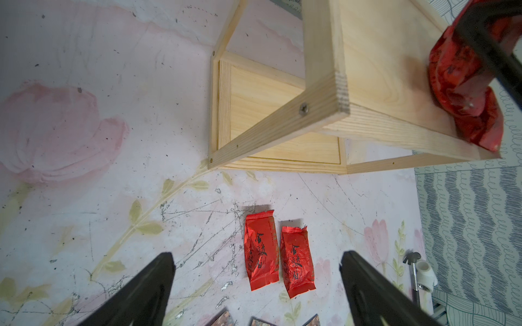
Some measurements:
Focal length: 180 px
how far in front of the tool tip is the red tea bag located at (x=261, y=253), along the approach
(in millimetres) 123 mm.
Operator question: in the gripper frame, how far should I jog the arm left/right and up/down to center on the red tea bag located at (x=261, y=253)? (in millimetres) Right by 7 mm; down by 154 mm.
